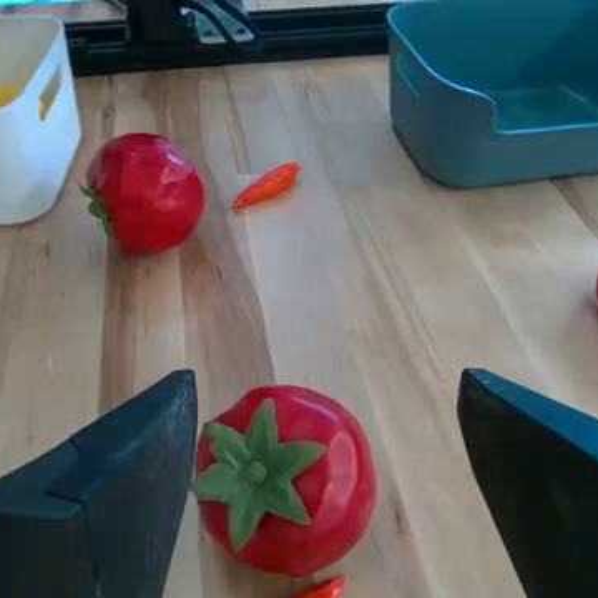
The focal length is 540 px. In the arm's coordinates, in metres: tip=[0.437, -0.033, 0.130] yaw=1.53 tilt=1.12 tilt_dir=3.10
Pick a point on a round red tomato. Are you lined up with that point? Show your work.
Round red tomato: pixel (286, 474)
Going straight down, the gripper lands at: (317, 549)
Offset right in the picture ≈ -0.011 m
Offset up in the picture ≈ 0.018 m
Picture right, in the arm's axes = (cos(yaw), sin(yaw)) = (cos(1.53), sin(1.53)) = (0.041, 0.999)
Picture up, in the arm's axes = (-sin(yaw), cos(yaw)) = (-0.999, 0.041)
Move = offset right × picture right + offset up × picture up = -0.011 × (0.041, 0.999) + 0.018 × (-0.999, 0.041) = (-0.018, -0.010) m
Target = tip + move = (0.437, -0.033) + (-0.018, -0.010) = (0.419, -0.043) m
Distance to move = √((-0.018)² + (-0.010)²) = 0.021 m
Lined up (within 0.02 m)? 0.021 ≥ 0.02, so no
